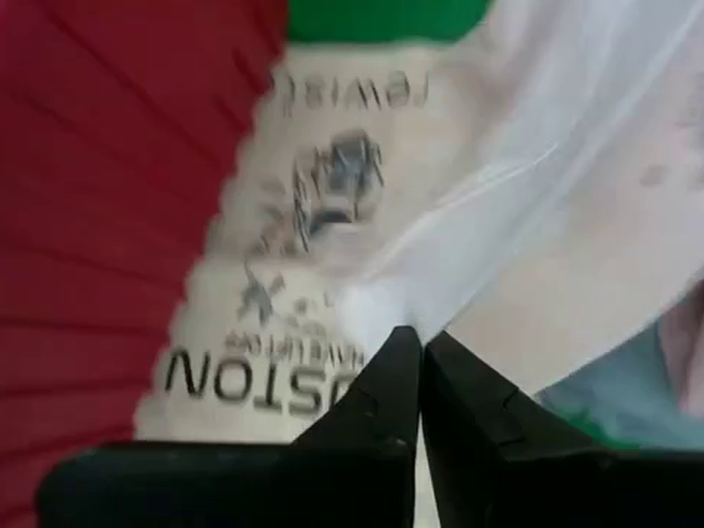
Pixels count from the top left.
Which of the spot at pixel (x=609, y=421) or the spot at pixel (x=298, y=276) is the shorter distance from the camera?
the spot at pixel (x=609, y=421)
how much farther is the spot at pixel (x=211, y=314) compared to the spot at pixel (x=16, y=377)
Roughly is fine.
5 inches
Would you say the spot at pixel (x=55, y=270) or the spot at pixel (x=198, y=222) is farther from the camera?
the spot at pixel (x=198, y=222)
